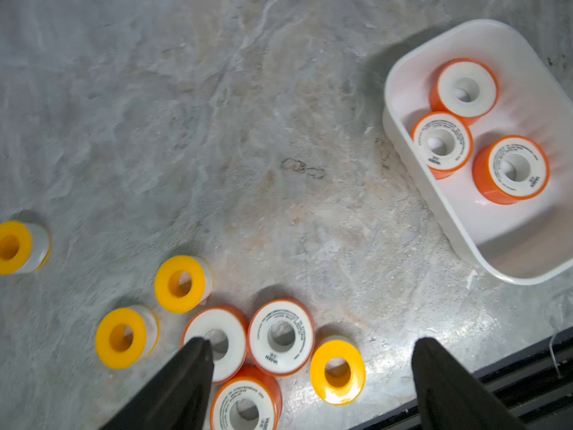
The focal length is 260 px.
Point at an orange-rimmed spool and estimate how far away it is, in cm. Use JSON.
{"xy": [510, 167], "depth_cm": 31.9}
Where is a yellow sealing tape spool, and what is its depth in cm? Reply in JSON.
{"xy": [339, 386], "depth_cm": 28.0}
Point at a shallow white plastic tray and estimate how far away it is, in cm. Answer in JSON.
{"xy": [528, 238], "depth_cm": 30.0}
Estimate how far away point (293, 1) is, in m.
0.386
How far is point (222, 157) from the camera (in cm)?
35.1
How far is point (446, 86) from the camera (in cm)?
31.9
